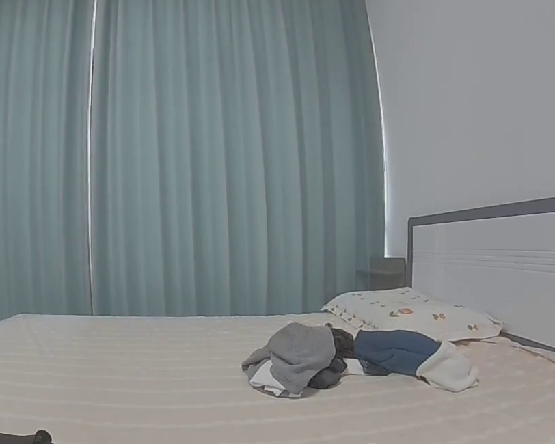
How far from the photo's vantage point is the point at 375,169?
214.4 cm

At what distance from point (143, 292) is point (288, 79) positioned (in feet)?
4.852

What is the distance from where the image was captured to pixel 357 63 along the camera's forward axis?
2.174 meters

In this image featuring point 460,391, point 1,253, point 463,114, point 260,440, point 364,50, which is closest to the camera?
point 260,440

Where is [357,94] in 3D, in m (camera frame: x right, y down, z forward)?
(0.496, -0.763, 2.155)

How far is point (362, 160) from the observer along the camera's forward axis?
2.129 m

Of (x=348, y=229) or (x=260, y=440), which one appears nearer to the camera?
(x=260, y=440)

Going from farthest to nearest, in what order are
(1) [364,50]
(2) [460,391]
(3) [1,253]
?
(1) [364,50], (3) [1,253], (2) [460,391]

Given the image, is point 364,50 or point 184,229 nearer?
point 184,229

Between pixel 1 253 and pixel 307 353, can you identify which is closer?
pixel 307 353

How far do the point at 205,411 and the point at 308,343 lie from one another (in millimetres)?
288

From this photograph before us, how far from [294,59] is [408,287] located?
1.421m

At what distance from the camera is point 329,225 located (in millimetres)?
2073

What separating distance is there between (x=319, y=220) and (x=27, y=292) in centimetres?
175.1

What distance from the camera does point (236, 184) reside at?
1969 mm

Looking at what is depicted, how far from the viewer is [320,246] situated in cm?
205.3

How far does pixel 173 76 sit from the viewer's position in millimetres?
1954

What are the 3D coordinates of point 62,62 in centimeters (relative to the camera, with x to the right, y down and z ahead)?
(-123.3, -102.4, 183.2)

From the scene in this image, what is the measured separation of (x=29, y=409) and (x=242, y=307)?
1464mm

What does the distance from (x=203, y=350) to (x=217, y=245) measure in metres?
0.955

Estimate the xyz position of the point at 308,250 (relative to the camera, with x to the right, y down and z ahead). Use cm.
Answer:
(17.8, 15.7, 203.6)

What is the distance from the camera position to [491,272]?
1226 mm

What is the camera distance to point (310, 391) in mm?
717
